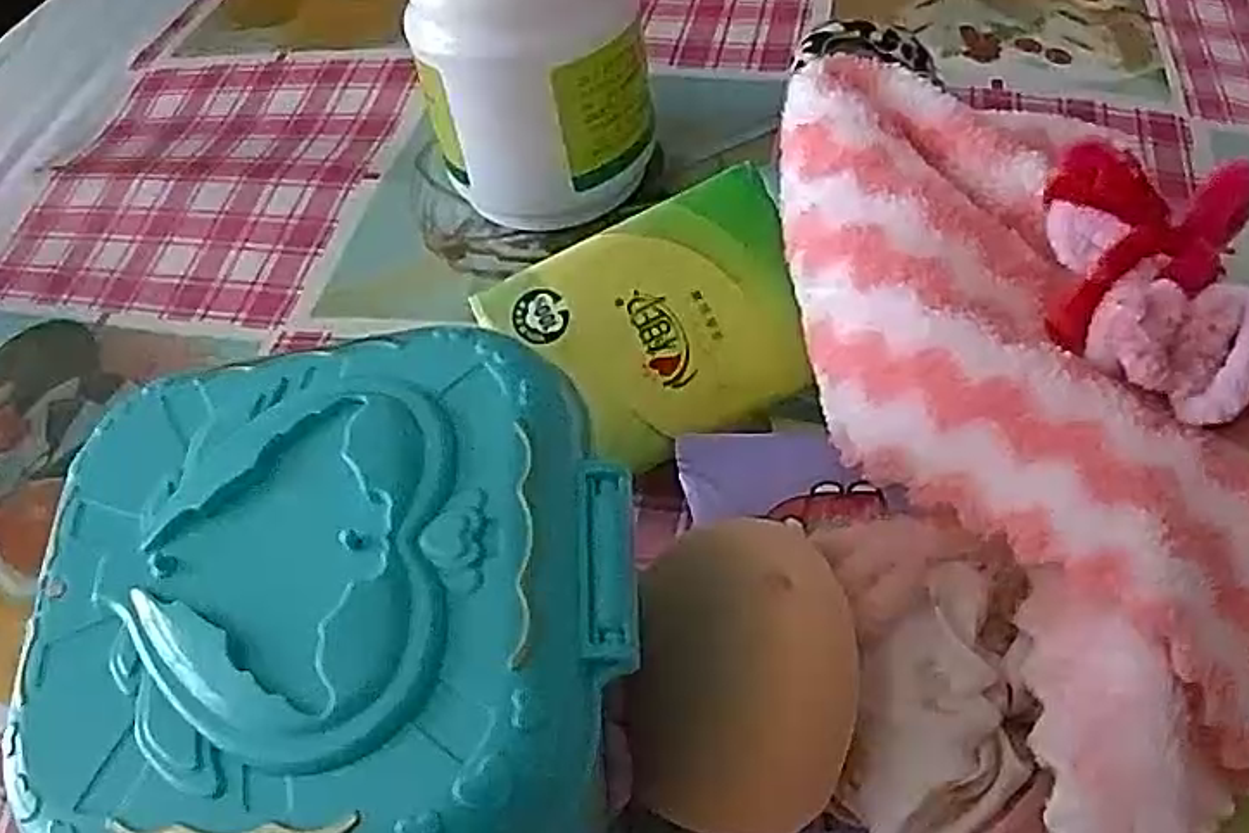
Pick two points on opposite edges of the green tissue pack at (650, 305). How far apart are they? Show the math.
Actual size ≈ 4.5 cm
Endpoints: (611, 227), (712, 430)
Apparent size = √((712 - 611)² + (430 - 227)²) = 227 px
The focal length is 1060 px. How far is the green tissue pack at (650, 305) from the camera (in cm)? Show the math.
Depth = focal length × actual size / apparent size = 1060 × 4.5 / 227 = 21.0 cm
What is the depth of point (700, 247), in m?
0.202
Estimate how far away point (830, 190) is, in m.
0.179
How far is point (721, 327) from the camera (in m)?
0.205
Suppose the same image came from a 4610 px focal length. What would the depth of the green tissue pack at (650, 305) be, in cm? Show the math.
Depth = focal length × actual size / apparent size = 4610 × 4.5 / 227 = 91.4 cm
